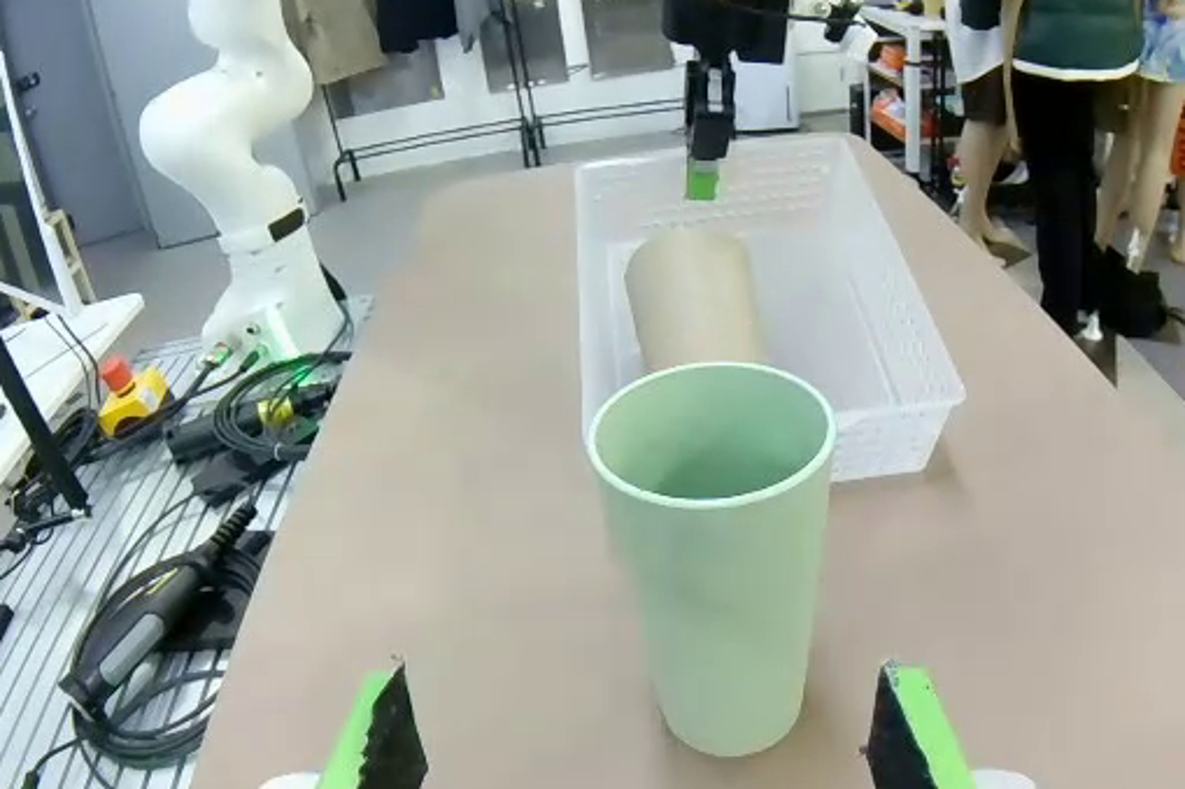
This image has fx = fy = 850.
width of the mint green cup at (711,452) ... 7.4 cm
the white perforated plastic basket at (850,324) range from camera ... 62.7 cm
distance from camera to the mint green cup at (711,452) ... 33.8 cm
